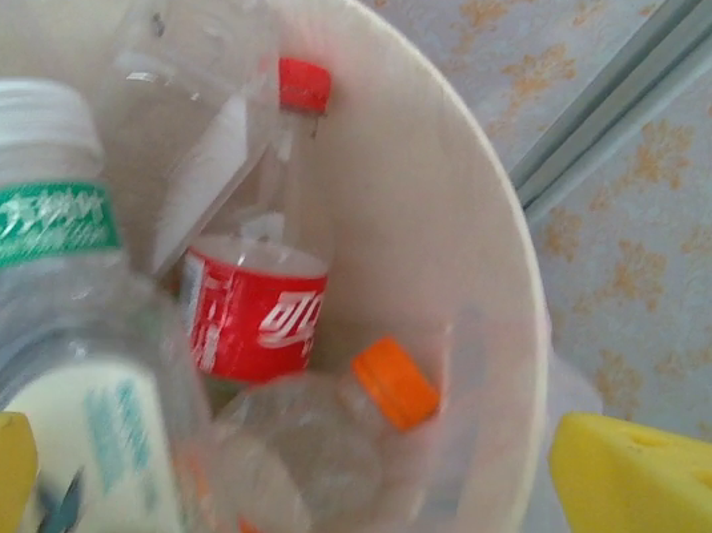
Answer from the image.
### left or right of the jaws: the green-label bottle at (x=27, y=213)
left

### side-to-side offset of the orange-capped bottle at (x=393, y=382) from fingertips
right by 3.3 cm

### Should the hand be moved left or right to match up with the red-label bottle at (x=257, y=313)?
left

